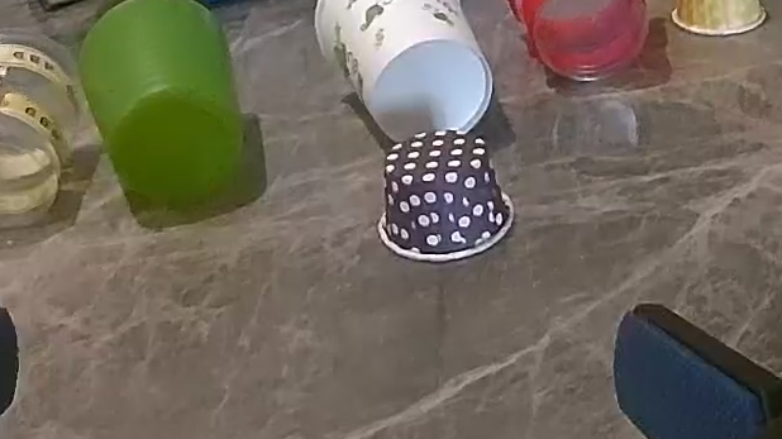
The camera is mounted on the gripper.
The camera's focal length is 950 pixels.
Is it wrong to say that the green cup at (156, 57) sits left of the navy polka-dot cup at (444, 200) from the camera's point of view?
no
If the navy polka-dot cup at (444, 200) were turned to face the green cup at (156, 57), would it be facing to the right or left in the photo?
left
